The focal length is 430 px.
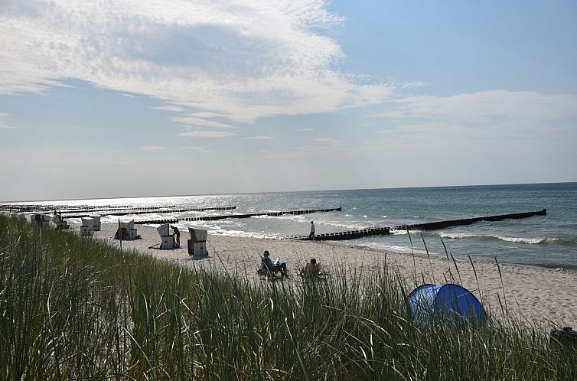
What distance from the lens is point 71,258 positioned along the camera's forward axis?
16.8ft

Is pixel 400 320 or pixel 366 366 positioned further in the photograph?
pixel 400 320

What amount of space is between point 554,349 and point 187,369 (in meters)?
2.45

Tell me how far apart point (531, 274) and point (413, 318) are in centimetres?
1250

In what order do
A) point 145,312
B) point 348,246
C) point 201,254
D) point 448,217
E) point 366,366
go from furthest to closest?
point 448,217 > point 348,246 > point 201,254 > point 145,312 > point 366,366

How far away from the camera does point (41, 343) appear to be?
2.02 m

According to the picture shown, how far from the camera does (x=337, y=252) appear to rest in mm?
17891

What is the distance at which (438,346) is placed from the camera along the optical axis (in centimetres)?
225

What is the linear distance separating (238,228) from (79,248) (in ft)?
99.2

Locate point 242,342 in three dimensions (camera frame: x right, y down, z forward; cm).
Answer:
(-25, 82, 233)

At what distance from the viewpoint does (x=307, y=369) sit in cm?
215

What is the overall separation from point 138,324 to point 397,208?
58.4 metres

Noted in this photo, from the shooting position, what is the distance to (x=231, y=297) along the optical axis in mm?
2711

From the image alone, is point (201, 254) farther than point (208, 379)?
Yes

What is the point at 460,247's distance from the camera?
20.9m

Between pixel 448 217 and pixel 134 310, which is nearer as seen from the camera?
pixel 134 310

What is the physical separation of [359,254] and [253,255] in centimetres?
444

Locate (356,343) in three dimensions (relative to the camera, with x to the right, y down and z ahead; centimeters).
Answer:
(41, 92, 258)

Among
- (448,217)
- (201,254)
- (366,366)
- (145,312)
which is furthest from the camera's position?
(448,217)

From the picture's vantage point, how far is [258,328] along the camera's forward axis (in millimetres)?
2502

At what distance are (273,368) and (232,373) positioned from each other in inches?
8.4

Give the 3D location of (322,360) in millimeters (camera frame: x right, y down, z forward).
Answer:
(181, 907, 2293)

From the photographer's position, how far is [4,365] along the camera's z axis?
177cm
